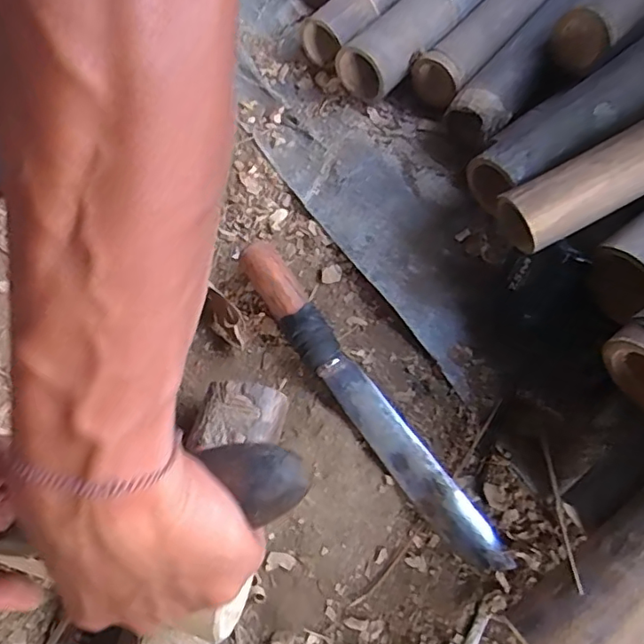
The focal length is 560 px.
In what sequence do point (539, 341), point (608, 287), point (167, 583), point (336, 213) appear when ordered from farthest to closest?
point (336, 213), point (539, 341), point (608, 287), point (167, 583)

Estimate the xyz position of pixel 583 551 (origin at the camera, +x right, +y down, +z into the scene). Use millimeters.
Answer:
(164, 144, 354)

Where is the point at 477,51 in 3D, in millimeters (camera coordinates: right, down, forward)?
(165, -286, 598)

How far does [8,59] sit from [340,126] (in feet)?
1.652

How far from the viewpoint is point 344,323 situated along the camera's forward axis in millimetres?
536

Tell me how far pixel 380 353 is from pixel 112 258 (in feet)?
1.236

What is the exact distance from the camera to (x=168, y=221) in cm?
16.2

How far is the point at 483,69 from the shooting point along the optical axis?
58.7cm

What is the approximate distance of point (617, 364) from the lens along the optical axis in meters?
0.406

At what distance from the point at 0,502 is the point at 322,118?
1.625 ft

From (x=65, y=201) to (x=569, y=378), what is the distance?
46.2 cm

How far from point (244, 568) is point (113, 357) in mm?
110

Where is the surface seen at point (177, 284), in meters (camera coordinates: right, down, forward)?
(-0.045, -0.012, 0.178)

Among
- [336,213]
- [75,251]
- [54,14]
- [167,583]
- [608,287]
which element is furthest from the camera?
[336,213]

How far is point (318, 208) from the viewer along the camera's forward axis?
576mm

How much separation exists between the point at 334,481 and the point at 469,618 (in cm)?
14.6

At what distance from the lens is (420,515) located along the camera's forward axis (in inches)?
18.18

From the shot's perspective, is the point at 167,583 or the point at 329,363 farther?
the point at 329,363

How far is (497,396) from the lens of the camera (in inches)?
19.34

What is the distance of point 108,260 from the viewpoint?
6.25 inches

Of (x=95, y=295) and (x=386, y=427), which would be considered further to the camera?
(x=386, y=427)

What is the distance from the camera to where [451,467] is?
47.3 centimetres

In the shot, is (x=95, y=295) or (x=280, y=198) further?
(x=280, y=198)
